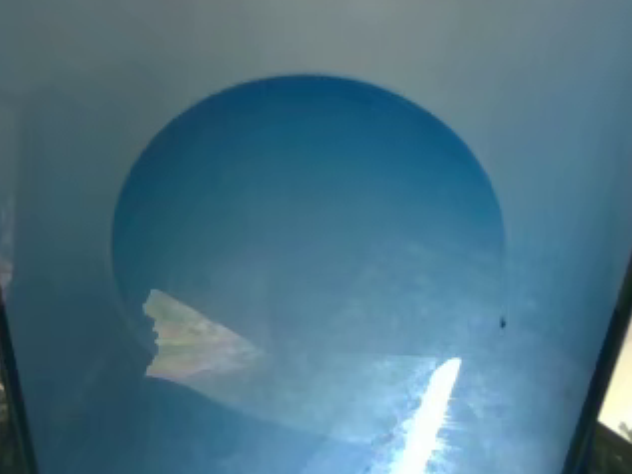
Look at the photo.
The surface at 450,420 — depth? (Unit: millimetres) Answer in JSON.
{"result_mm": 88}
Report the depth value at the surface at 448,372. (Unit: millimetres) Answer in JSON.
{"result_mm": 85}
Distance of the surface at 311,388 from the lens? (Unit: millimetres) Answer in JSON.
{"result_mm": 87}
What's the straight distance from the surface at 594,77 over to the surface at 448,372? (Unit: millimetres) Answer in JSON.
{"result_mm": 40}
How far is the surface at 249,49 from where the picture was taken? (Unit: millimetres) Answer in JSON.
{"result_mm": 68}
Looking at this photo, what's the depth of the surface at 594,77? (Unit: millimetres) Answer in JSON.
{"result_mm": 68}
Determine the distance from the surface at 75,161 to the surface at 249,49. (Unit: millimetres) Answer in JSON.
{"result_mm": 24}
